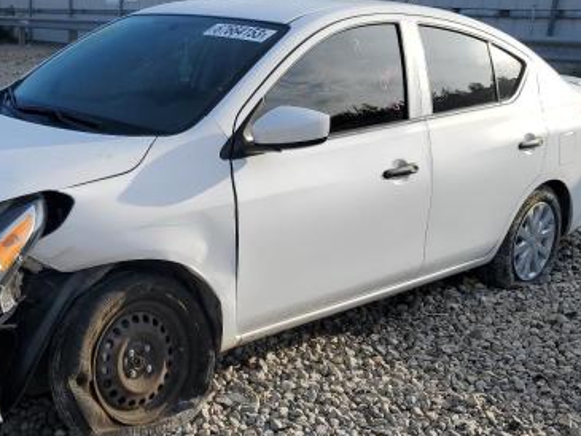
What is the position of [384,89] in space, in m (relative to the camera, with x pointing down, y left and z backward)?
(-0.63, -0.45, -4.18)

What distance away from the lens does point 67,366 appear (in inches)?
117

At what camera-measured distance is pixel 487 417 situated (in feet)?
12.6

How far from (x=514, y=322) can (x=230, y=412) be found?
208 centimetres

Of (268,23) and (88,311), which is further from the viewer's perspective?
(268,23)

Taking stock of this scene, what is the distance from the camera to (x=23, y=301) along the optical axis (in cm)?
282

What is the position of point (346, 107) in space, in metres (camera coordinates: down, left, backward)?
(-0.51, -0.25, -3.95)

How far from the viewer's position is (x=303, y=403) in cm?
376

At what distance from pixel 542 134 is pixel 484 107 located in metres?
0.59

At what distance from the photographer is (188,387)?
3.42 meters

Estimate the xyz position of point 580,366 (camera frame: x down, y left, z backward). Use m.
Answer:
(0.78, -1.51, -4.46)

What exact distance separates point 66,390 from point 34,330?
29 cm

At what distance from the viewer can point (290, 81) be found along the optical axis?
3724 mm

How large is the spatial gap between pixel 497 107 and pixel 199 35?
1847 millimetres

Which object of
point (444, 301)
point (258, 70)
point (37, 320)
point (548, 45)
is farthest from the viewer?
point (548, 45)

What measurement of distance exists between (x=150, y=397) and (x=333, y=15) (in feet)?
6.57

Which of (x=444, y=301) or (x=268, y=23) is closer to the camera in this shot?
(x=268, y=23)

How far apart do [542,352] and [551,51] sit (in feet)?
31.1

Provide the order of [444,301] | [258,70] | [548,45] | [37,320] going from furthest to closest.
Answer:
1. [548,45]
2. [444,301]
3. [258,70]
4. [37,320]

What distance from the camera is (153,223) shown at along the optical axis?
3.11 m

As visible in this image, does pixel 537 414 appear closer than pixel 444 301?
Yes

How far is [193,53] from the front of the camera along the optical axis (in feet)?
12.8

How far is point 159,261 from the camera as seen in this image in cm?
318
